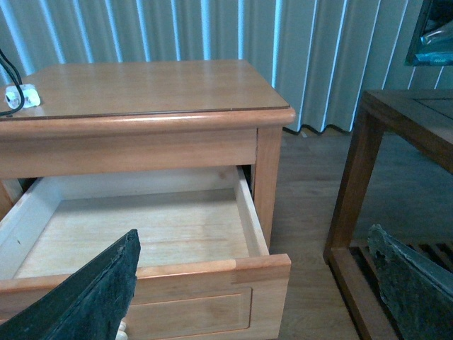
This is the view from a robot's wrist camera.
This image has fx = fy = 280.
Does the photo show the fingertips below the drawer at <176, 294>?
No.

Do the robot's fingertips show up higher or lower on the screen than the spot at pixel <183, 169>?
Lower.

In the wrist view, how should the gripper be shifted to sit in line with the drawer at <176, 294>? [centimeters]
5.8cm to the left / 17.3cm down.

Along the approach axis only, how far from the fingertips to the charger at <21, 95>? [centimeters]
30.4cm.

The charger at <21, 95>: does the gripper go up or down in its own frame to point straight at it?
Down.

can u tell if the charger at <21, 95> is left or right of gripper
Left.

